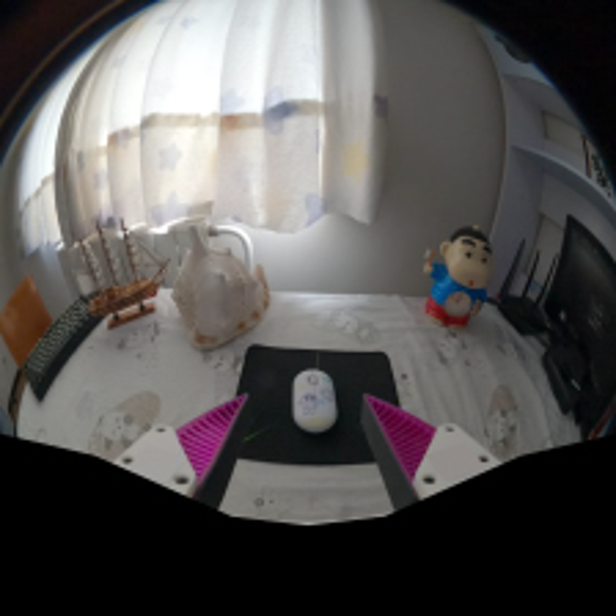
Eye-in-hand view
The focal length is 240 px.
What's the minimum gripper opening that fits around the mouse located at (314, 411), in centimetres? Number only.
5.6
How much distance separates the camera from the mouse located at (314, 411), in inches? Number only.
11.6
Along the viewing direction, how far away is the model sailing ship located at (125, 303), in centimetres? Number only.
39.7
